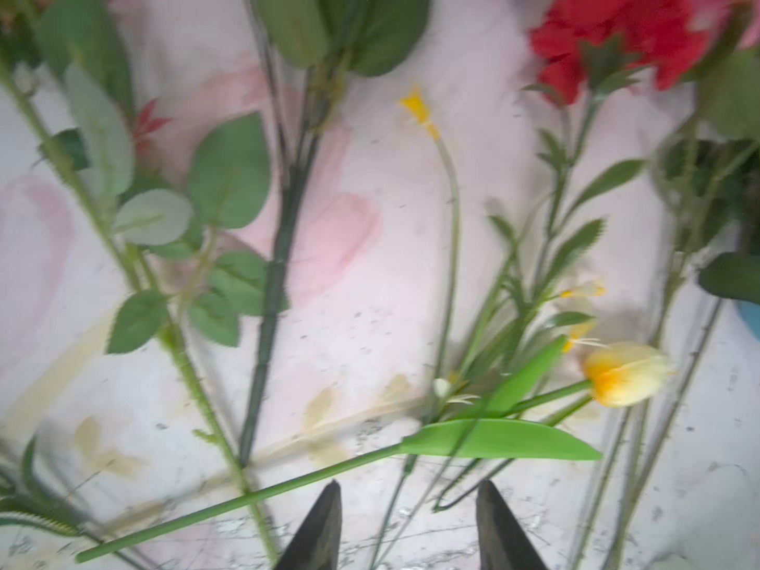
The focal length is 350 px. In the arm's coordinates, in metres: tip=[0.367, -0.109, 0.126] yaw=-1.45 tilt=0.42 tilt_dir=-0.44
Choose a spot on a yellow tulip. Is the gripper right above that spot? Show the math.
Yellow tulip: at (625, 374)
Spot straight below the gripper: (366, 375)
Error right in the image ≈ 0.143 m
Error up in the image ≈ 0.001 m
Image right, in the arm's axes = (cos(yaw), sin(yaw)) = (cos(-1.45), sin(-1.45)) = (0.121, -0.993)
Image up, in the arm's axes = (-sin(yaw), cos(yaw)) = (0.993, 0.121)
Move = error right · image right + error up · image up = 0.143 · (0.121, -0.993) + 0.001 · (0.993, 0.121) = (0.018, -0.142) m
Goal = tip + move = (0.367, -0.109) + (0.018, -0.142) = (0.385, -0.251) m
Length of the move = √(0.018² + (-0.142)²) = 0.143 m
Lined up (within 0.02 m)? 0.143 ≥ 0.02, so no
